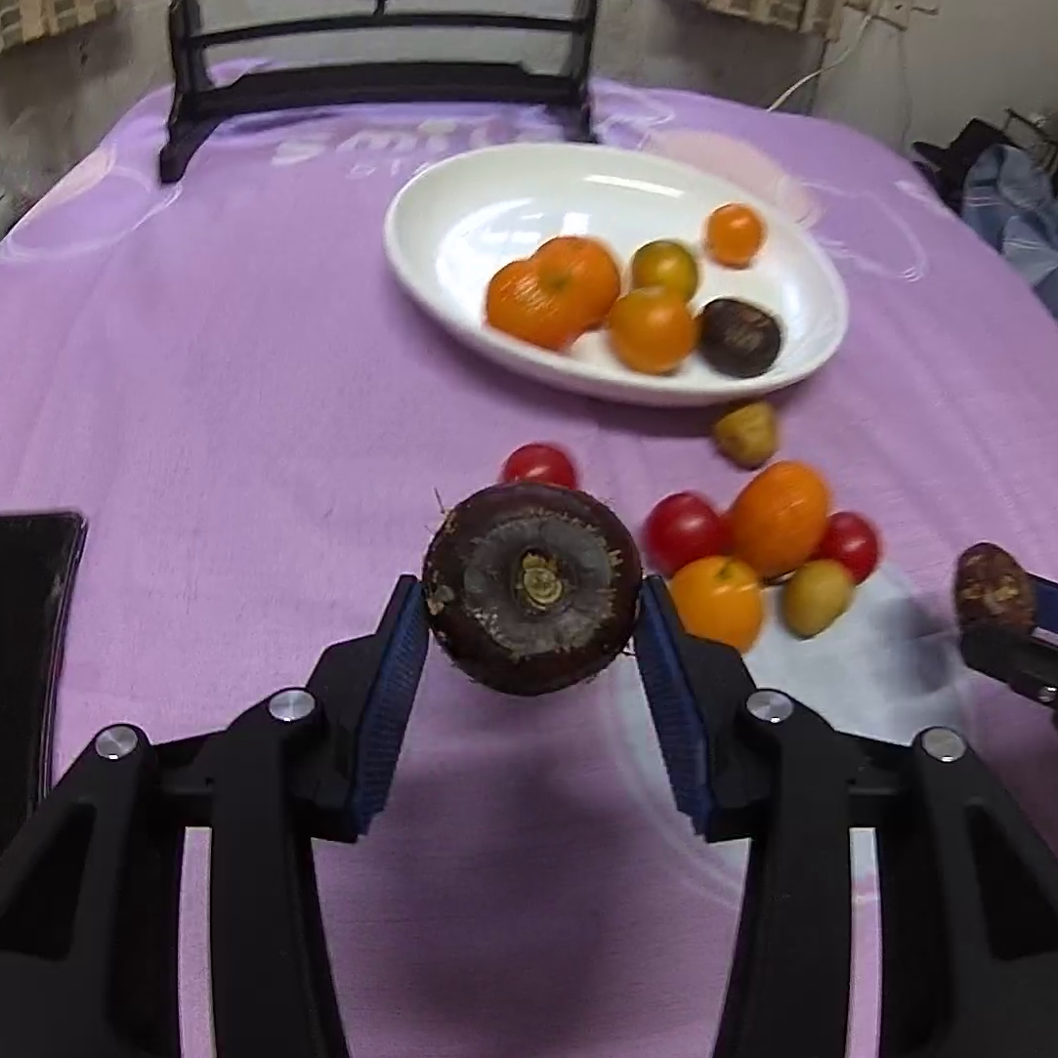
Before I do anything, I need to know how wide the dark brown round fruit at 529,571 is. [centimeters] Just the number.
4.1

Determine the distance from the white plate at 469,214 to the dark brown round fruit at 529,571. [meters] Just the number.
0.291

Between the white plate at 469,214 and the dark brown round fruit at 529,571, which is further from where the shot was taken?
white plate

